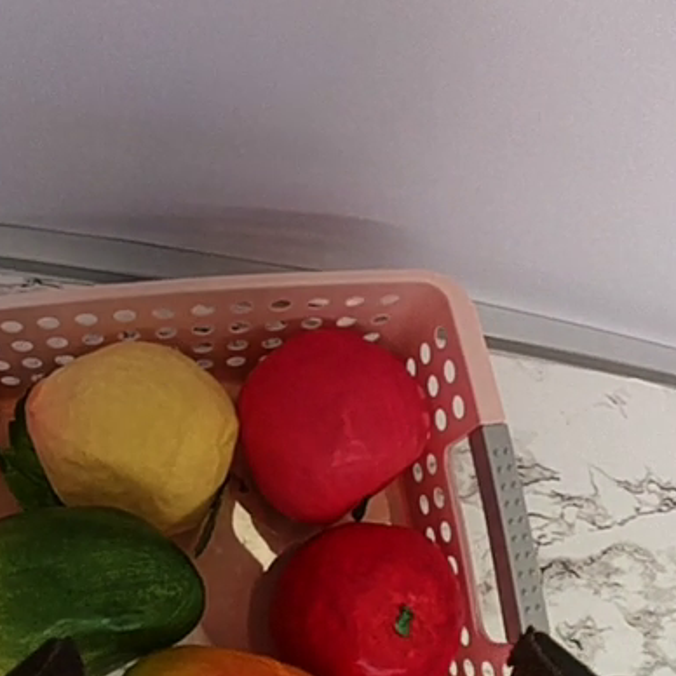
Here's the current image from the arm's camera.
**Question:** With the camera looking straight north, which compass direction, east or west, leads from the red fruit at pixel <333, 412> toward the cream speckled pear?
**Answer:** west

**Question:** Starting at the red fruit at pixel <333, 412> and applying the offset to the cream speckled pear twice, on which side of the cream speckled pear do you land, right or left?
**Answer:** left

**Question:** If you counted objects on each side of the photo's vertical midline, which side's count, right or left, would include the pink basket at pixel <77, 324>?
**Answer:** left

